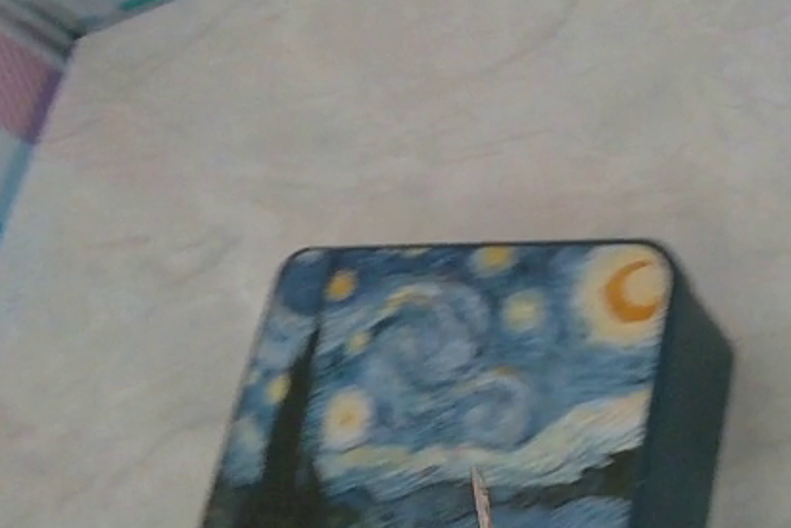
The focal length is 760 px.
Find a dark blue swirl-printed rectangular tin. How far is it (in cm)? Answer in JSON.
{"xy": [561, 369], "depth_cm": 23.0}
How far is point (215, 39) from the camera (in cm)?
56.9
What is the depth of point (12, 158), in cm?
72.6
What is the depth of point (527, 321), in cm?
24.2
